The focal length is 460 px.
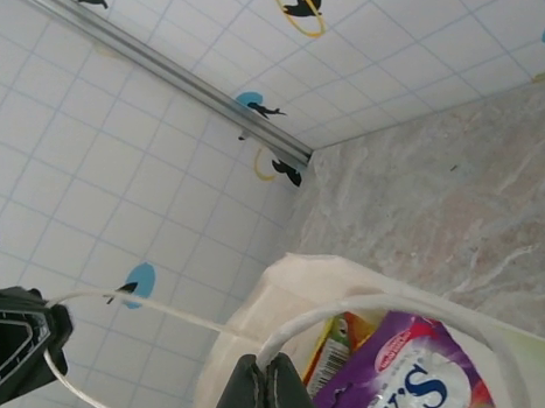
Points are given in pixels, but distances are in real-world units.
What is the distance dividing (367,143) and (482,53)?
0.25 m

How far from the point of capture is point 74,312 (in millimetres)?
747

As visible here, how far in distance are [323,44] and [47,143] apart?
47.4cm

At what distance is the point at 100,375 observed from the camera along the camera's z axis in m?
0.76

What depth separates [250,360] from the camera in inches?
3.42

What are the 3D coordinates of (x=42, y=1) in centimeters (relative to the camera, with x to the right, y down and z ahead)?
(-37.9, -33.4, 73.7)

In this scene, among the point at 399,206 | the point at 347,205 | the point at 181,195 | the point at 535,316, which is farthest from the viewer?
the point at 181,195

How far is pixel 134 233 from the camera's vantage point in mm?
805

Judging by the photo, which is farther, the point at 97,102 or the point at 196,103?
the point at 196,103

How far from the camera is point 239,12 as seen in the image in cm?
63.5

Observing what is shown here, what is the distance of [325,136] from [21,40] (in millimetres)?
554

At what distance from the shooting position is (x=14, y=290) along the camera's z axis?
0.946ft

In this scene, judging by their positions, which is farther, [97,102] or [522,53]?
[97,102]

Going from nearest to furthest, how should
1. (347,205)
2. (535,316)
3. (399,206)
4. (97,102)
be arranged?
(535,316) < (399,206) < (347,205) < (97,102)

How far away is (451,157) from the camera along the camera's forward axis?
578mm

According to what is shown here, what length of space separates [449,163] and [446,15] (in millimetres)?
172

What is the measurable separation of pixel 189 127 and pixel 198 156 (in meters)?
0.06

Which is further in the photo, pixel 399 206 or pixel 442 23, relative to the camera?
pixel 399 206

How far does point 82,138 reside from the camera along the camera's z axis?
773 millimetres

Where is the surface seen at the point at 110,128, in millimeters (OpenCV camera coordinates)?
(-286, -133, 797)

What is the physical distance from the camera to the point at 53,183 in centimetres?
74.6

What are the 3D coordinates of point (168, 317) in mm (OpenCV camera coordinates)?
(-190, 208, 823)

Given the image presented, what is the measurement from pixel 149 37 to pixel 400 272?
1.848ft
